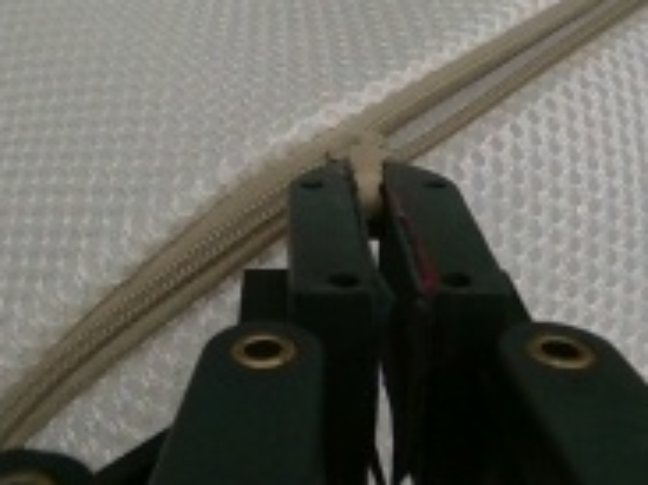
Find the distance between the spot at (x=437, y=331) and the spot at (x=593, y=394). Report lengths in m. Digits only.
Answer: 0.017
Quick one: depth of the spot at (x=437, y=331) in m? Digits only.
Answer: 0.081
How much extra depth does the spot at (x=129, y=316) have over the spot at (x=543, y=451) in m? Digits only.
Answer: 0.075
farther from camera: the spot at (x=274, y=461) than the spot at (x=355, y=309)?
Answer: No
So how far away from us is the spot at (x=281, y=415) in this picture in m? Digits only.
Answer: 0.066
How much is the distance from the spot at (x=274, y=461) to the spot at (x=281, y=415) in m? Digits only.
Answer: 0.006
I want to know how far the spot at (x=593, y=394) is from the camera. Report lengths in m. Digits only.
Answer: 0.069
